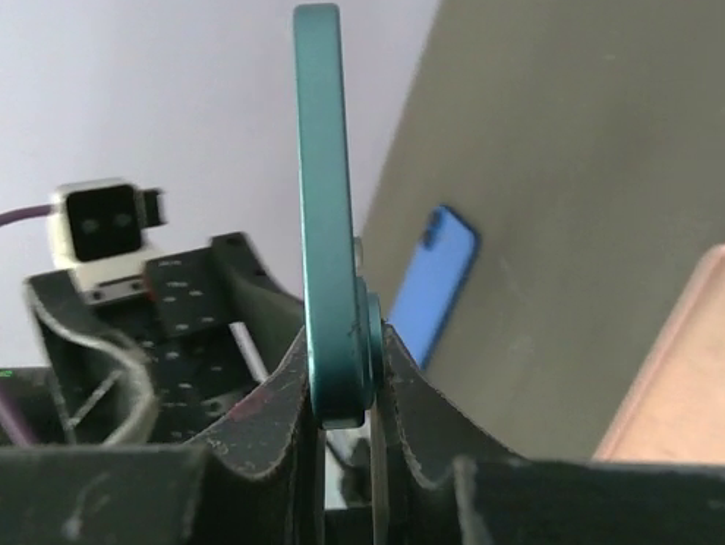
Depth to the surface at x=368, y=183, please. [centimetres]
Answer: approx. 65.7 cm
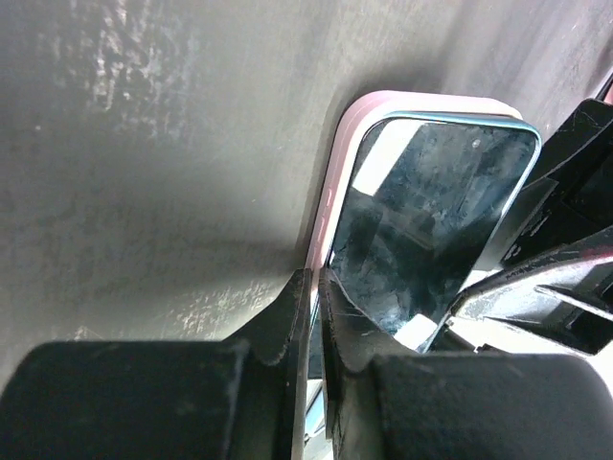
Depth to the surface at x=434, y=139, please. [centimetres]
Answer: approx. 12.7 cm
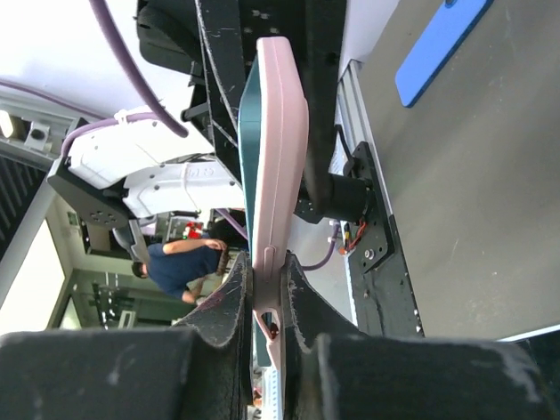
Depth to the surface at x=426, y=124, please. [centimetres]
Answer: approx. 40.7 cm
